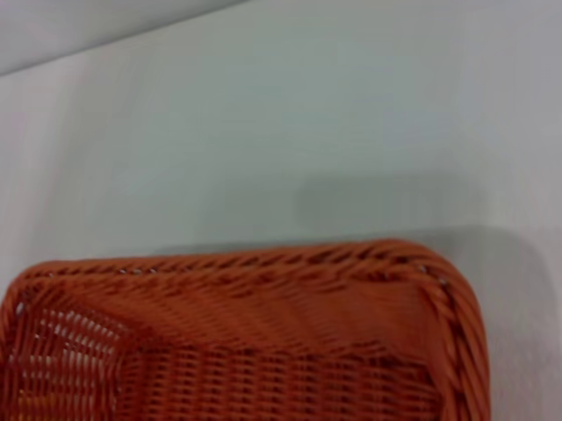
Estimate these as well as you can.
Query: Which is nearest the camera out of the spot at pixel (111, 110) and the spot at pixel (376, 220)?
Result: the spot at pixel (376, 220)
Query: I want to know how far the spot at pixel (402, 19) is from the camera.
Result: 14.2 inches
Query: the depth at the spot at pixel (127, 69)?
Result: 19.6 inches
